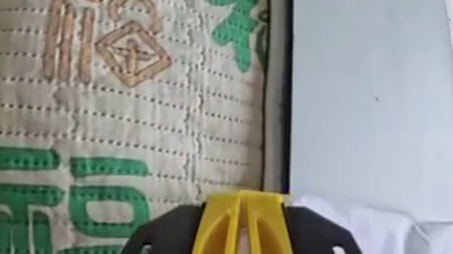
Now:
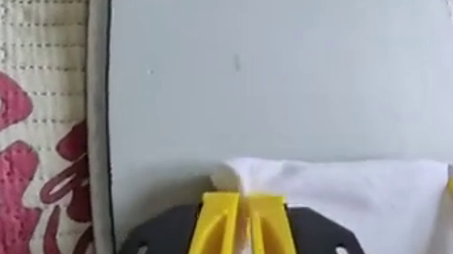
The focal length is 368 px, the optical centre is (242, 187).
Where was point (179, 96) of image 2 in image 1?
out of view
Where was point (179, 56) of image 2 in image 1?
out of view
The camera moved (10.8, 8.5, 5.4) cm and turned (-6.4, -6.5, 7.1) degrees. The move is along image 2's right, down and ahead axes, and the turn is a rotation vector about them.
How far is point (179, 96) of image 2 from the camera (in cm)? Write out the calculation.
Same point in image 1: out of view, so can't triangulate
Depth: about 16.4 cm
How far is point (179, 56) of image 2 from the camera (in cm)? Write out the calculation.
Same point in image 1: out of view, so can't triangulate
Depth: about 16.4 cm
